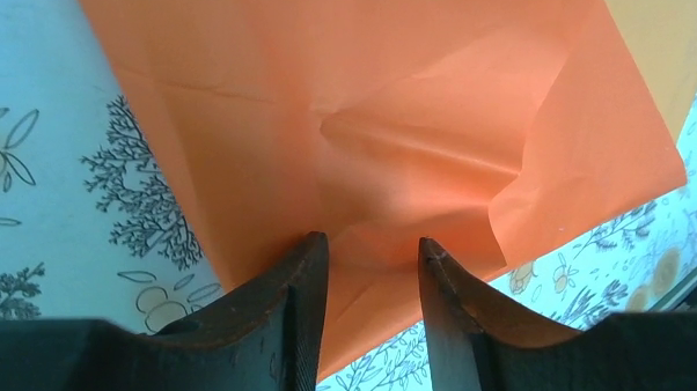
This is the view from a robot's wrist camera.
Which direction and how far sideways to align the fingertips with the orange paper at [356, 75], in cm? Number only. Count left as positive.
Answer:
0.5
What is the forward (approach-axis) distance from the jaw tips to the orange paper at [356, 75], in cm? Number only.
Answer:
3.6
